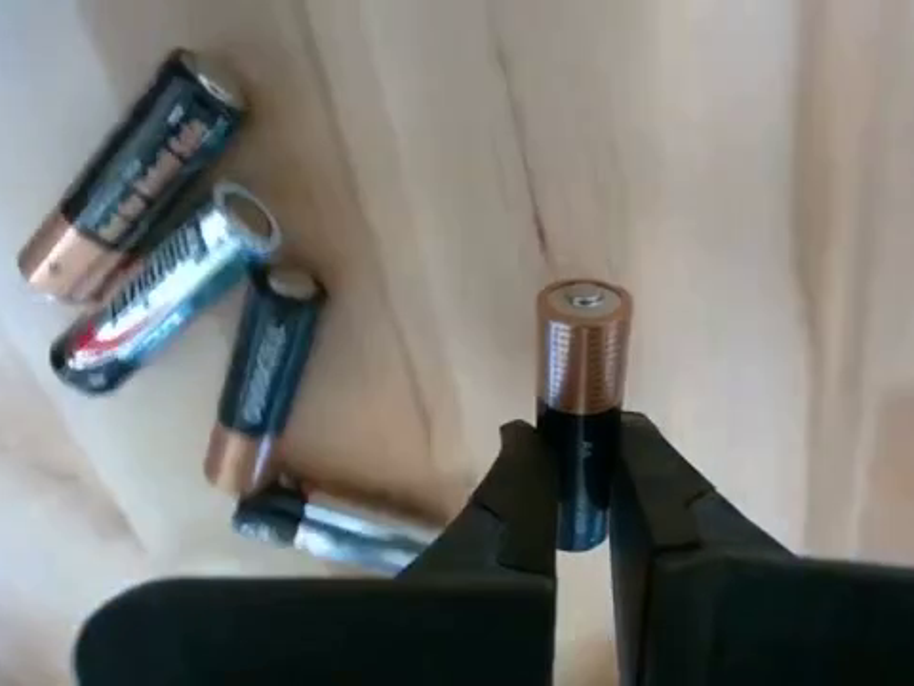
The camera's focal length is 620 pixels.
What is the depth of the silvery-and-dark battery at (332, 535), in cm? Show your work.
True size ≈ 1.5 cm
Edge pixels: (326, 559), (343, 499)
Size in the image = √((343 − 326)² + (559 − 499)²) = 62 px
Depth = focal length × true size ÷ size in the image = 620 × 1.5 ÷ 62 = 15.0 cm
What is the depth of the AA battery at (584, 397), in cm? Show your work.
True size ≈ 3.9 cm
Edge pixels: (584, 281), (584, 549)
Size in the image = 549 − 281 = 268 px
Depth = focal length × true size ÷ size in the image = 620 × 3.9 ÷ 268 = 9.0 cm
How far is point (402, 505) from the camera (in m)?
0.145
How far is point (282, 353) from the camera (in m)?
0.113
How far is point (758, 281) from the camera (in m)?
0.117
